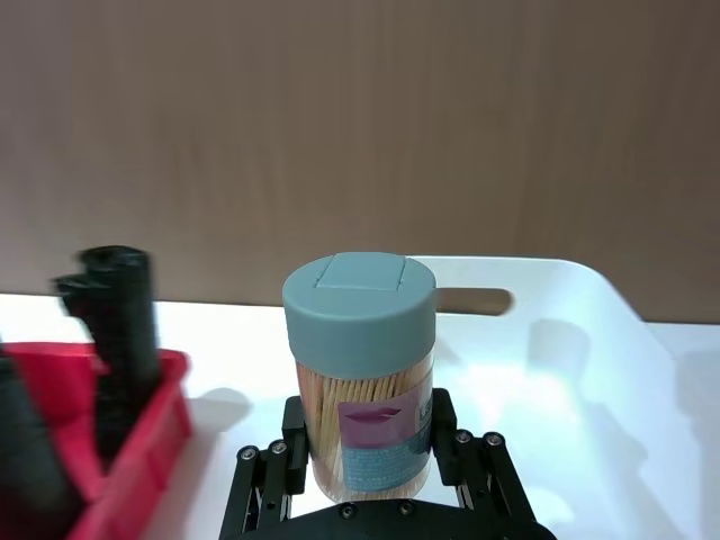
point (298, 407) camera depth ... 15.1 cm
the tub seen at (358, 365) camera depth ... 11.8 cm
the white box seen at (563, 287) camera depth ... 37.0 cm
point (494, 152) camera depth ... 40.8 cm
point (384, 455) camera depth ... 13.5 cm
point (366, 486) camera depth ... 14.0 cm
